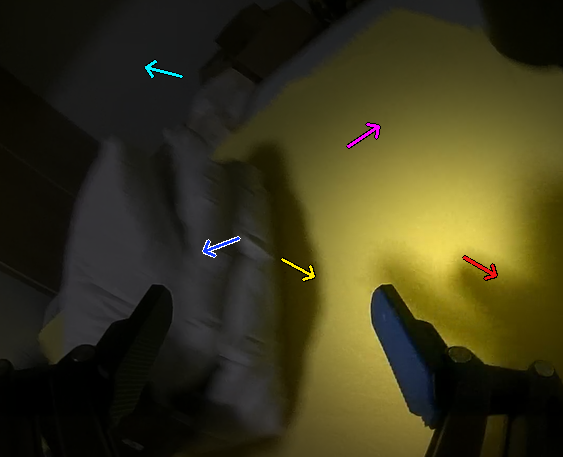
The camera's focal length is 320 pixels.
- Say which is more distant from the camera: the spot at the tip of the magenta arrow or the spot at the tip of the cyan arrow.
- The spot at the tip of the cyan arrow
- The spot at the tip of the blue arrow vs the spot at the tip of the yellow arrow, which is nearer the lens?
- The spot at the tip of the blue arrow
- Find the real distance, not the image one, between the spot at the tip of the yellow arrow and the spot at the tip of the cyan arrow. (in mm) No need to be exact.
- About 1564 mm
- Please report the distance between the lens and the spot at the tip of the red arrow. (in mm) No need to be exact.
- About 171 mm
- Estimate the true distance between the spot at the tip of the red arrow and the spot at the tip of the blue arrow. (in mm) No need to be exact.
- About 199 mm
